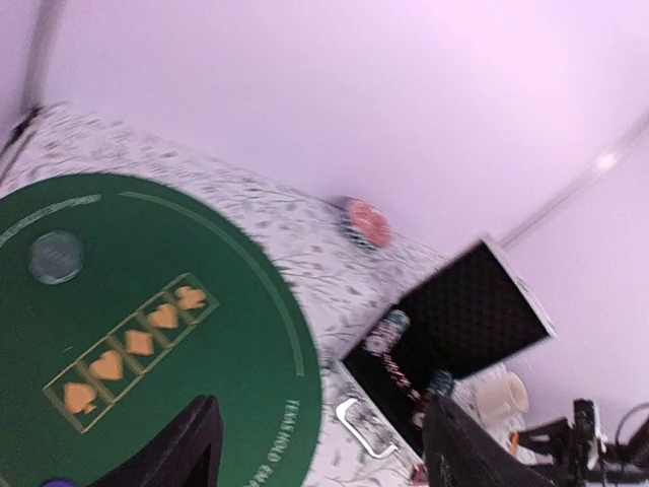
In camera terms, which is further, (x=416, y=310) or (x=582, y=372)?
(x=582, y=372)

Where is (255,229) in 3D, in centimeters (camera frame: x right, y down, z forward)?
(-10.5, -1.5, 53.9)

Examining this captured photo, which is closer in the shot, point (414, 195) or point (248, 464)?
point (248, 464)

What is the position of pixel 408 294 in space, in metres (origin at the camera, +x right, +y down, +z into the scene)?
(0.153, 0.098, 0.592)

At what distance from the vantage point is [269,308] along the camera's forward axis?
459 millimetres

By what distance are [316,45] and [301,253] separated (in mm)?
334

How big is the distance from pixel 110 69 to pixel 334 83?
35.5cm

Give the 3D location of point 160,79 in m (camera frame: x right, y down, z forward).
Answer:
(-0.244, -0.242, 0.448)

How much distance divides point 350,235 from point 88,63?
54.5cm

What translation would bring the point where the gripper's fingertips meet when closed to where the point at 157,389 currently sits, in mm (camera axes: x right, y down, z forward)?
(-166, 100, 207)

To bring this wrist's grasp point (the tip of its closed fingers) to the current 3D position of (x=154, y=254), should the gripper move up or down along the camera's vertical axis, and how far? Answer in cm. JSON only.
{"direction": "up", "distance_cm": 3.3}

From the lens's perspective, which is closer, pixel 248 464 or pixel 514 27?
pixel 248 464

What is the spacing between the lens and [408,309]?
0.594 meters

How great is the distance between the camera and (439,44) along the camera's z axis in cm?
48.2

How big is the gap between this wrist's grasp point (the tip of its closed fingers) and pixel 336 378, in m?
0.389

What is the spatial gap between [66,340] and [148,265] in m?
0.139

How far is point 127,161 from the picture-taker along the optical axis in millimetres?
448

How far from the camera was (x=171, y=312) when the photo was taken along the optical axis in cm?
36.3

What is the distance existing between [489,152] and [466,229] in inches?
10.78

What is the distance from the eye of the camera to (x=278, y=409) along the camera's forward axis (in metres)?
0.372

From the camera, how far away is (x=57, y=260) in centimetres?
30.1

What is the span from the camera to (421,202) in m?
0.781

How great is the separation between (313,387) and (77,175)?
0.423 metres

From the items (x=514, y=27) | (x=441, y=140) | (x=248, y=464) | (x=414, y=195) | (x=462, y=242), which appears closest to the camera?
(x=248, y=464)

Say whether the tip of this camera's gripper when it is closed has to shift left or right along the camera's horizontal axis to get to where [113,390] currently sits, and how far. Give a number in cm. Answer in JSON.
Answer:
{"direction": "left", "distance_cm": 20.1}

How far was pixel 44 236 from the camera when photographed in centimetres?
30.3

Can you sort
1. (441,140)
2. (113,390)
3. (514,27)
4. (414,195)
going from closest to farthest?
(113,390), (514,27), (441,140), (414,195)
